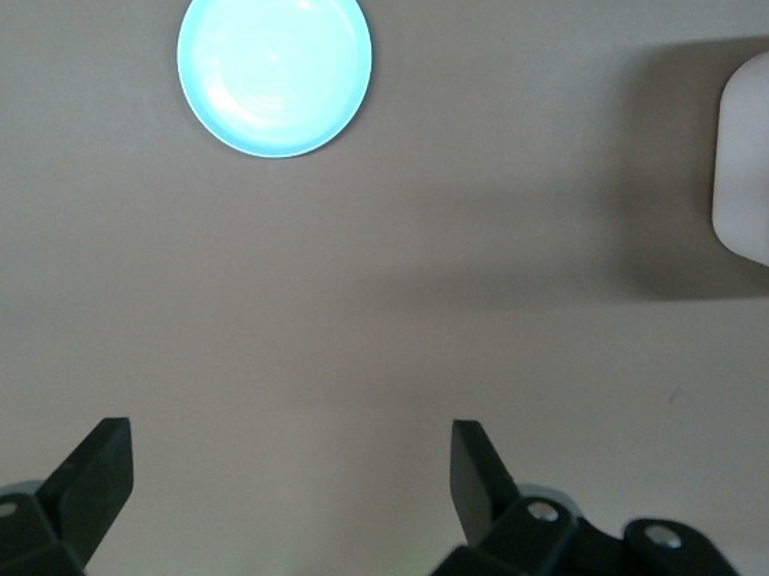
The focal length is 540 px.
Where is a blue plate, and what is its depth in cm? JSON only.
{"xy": [275, 37], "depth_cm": 52.7}
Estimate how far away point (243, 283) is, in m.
0.58
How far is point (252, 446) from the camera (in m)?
0.61
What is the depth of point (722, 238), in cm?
53.2
